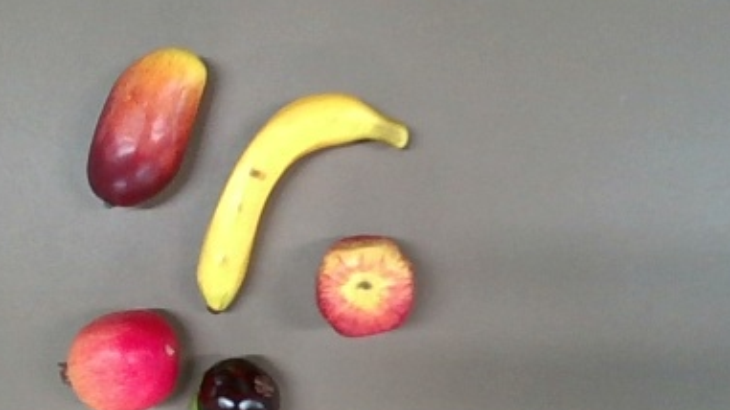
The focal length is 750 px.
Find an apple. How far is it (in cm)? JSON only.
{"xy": [366, 278], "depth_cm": 49.5}
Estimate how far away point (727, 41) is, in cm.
52.4
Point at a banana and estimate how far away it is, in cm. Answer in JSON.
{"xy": [315, 121], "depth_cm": 52.1}
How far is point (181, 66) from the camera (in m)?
0.52
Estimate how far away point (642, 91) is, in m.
0.53
